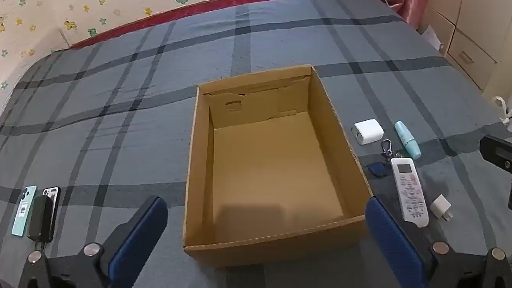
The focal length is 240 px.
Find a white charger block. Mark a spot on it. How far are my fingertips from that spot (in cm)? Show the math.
Where the fingertips would meet: pixel (264, 191), depth ≈ 13.1 cm
White charger block: pixel (367, 131), depth ≈ 42.7 cm
Forward = object depth - fingertip depth = 42.7 - 13.1 = 29.6 cm
Right of the fingertips ≈ 19.7 cm
Down from the fingertips ≈ -3.0 cm
Total distance = √(forward² + right² + down²) = √(29.6² + 19.7² + (-3.0)²) = 35.7 cm
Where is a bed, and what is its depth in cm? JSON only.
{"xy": [114, 101], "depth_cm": 63.1}
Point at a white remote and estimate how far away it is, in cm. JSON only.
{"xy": [409, 191], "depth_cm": 33.5}
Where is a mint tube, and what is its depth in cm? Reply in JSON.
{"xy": [407, 139], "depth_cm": 40.4}
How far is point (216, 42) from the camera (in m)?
0.767
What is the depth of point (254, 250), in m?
0.246
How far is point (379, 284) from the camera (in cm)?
25.8
